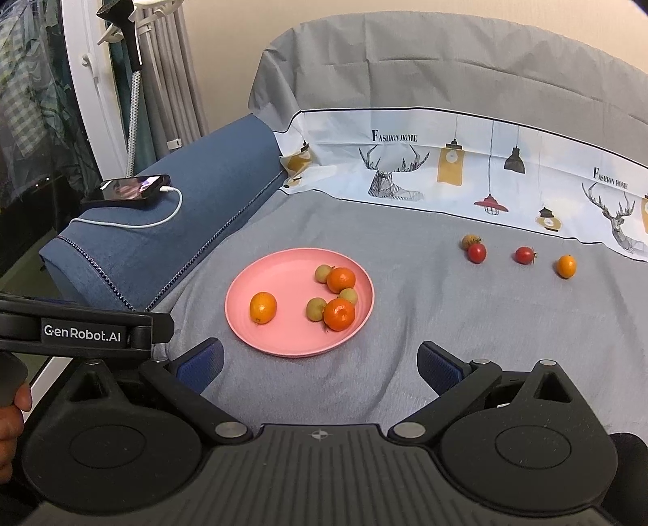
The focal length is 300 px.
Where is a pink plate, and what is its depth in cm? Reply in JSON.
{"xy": [284, 274], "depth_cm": 45.1}
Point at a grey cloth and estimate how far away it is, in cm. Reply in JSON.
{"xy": [514, 314], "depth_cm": 35.4}
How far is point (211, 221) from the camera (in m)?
0.49
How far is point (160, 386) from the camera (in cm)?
7.1
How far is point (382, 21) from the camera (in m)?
0.53
